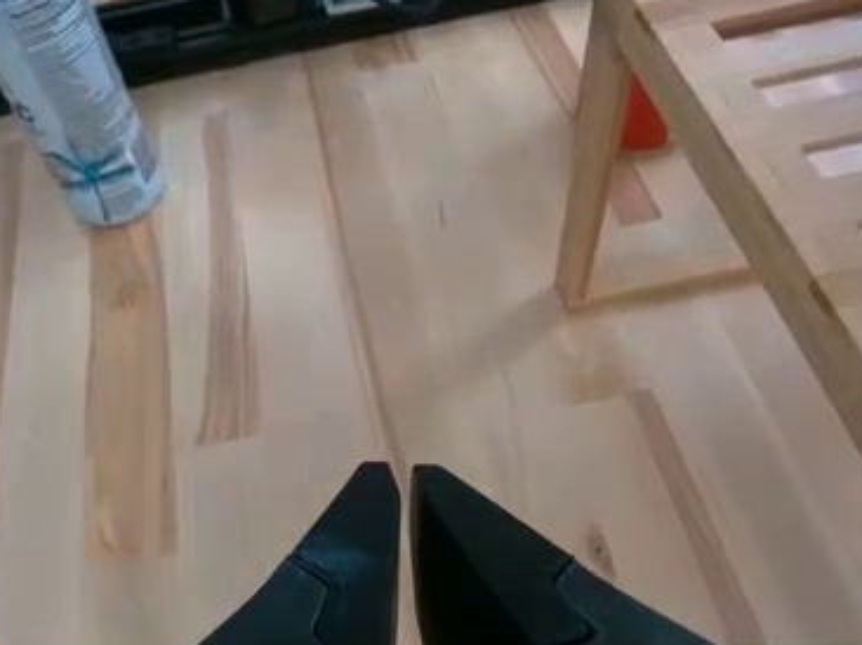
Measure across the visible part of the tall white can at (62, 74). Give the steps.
Real size ≈ 5.5 cm
Opposite edges: (10, 104), (108, 48)
Size in the image = √((108 - 10)² + (104 - 48)²) = 113 px
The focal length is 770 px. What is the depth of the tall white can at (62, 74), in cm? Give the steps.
Depth = focal length · real size / size in the image = 770 · 5.5 / 113 = 37.5 cm
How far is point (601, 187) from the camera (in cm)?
30.5
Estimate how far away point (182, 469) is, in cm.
35.1
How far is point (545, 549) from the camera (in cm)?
7.7
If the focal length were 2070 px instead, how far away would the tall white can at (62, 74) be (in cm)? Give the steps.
Depth = focal length · real size / size in the image = 2070 · 5.5 / 113 = 100.8 cm
